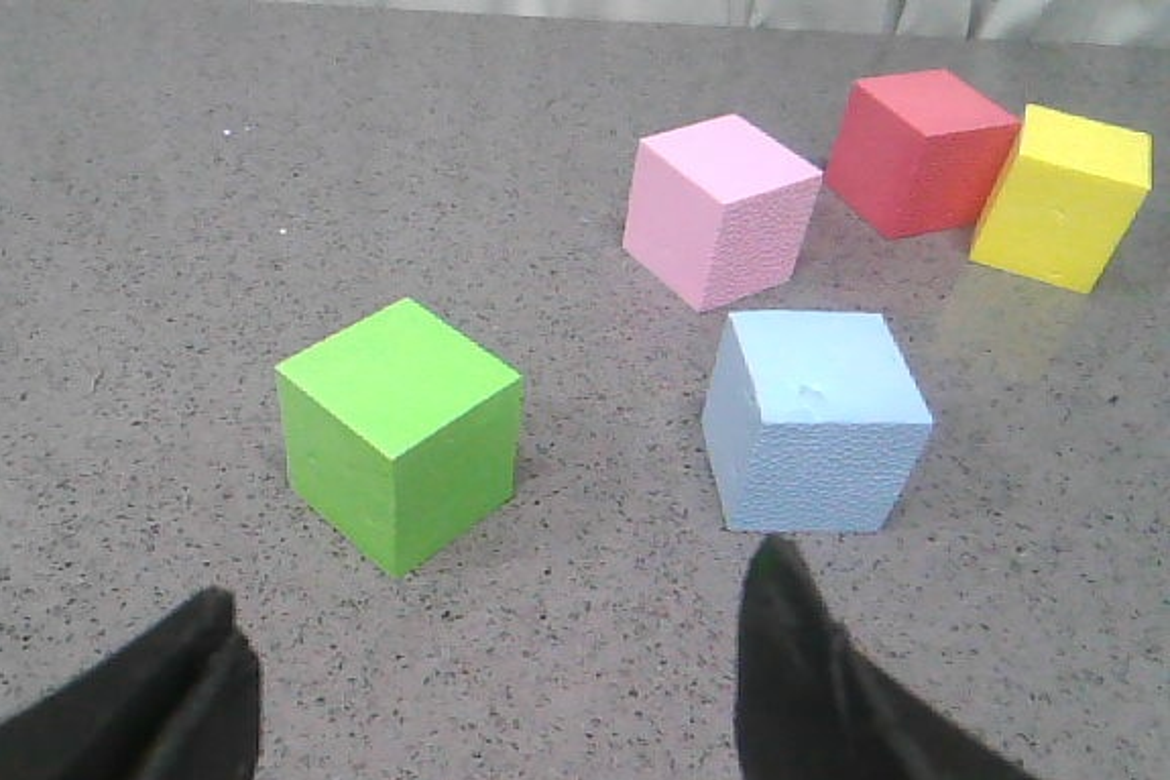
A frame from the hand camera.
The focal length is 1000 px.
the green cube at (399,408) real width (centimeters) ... 9.0
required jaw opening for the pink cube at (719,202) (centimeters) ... 8.6
